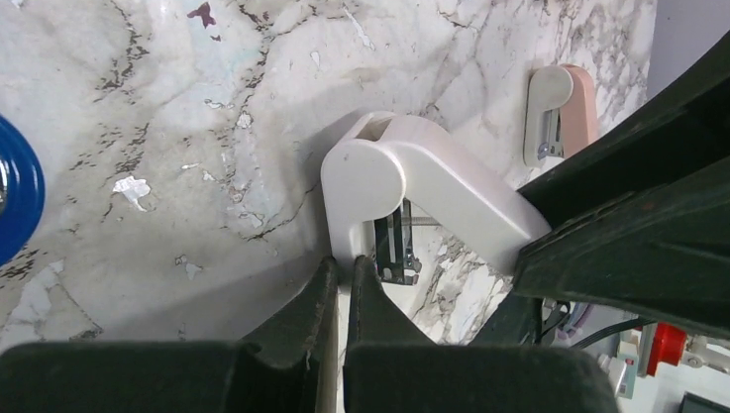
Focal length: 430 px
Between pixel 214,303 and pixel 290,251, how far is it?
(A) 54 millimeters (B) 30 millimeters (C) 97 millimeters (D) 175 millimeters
(B) 30 millimeters
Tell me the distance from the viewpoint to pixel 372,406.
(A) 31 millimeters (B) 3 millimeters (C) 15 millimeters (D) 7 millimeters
(A) 31 millimeters
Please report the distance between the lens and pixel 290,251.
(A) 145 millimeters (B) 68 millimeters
(A) 145 millimeters
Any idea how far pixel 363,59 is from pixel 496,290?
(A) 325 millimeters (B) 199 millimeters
(B) 199 millimeters
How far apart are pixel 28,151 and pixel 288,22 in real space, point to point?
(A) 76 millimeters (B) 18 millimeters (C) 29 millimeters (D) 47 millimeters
(A) 76 millimeters
